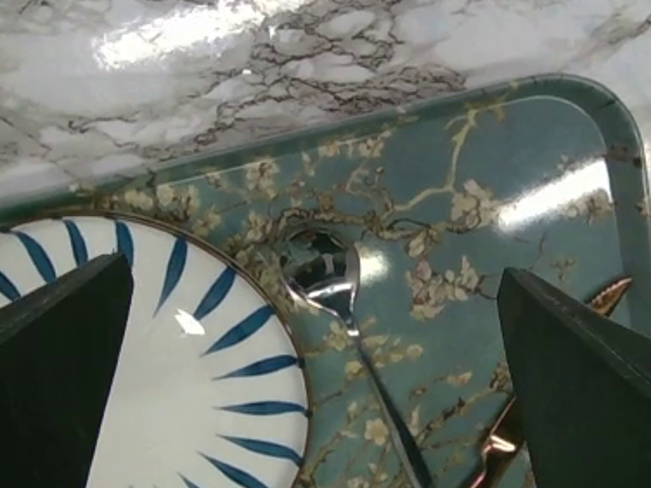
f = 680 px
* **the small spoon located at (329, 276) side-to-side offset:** right 0.003 m
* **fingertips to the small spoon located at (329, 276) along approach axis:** 0.089 m
